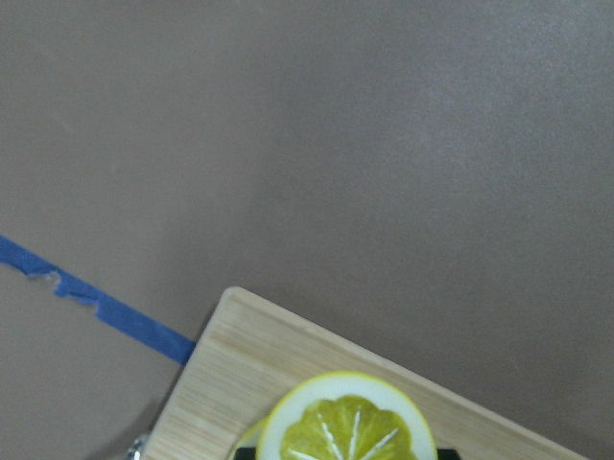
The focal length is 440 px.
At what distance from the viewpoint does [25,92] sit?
0.189 metres

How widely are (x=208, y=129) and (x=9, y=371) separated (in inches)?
4.94

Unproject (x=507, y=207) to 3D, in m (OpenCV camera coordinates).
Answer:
(0.083, -0.009, 0.185)

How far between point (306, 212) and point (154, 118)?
0.249ft

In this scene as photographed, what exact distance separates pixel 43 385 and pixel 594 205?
23.6 centimetres

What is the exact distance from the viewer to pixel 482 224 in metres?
0.184

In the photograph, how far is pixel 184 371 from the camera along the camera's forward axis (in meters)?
0.160

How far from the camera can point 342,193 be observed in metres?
0.185

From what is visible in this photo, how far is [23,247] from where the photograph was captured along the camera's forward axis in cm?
18.1

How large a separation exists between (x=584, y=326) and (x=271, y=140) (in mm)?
150

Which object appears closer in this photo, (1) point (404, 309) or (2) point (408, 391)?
(2) point (408, 391)

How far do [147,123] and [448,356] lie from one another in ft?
0.516

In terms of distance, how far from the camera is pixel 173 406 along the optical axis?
158mm

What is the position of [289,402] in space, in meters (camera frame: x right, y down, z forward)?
(-0.006, 0.051, 0.130)

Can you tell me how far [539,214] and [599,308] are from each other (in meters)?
0.045

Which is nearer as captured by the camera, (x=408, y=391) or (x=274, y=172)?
(x=408, y=391)

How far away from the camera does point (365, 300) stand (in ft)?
0.590

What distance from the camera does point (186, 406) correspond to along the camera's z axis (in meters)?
0.158

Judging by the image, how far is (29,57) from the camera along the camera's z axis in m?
0.191

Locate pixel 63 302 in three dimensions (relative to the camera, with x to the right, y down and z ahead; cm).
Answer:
(-9.8, 3.0, 17.9)
